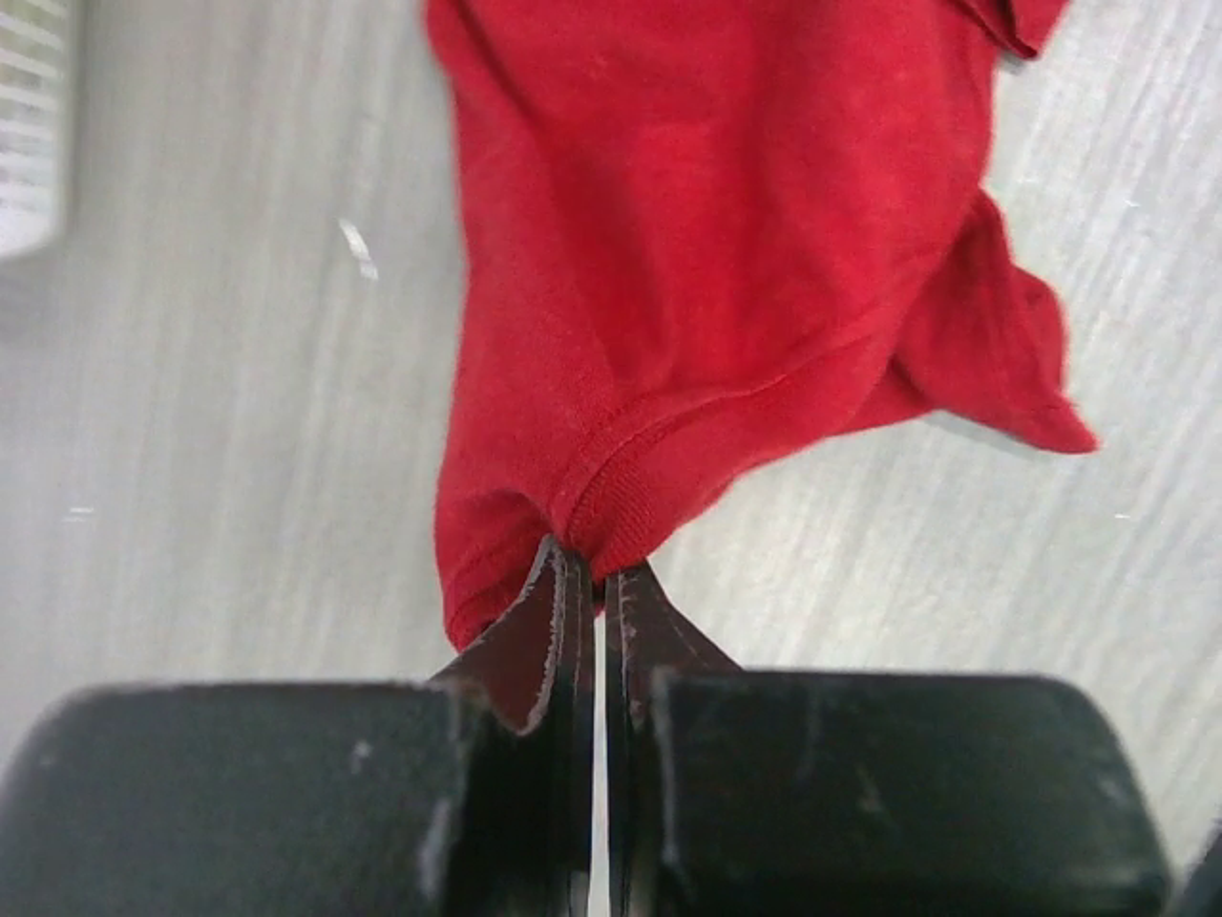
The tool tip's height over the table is 13.3 centimetres.
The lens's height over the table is 27.2 centimetres.
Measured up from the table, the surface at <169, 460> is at 0.0 centimetres.
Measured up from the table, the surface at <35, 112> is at 2.5 centimetres.
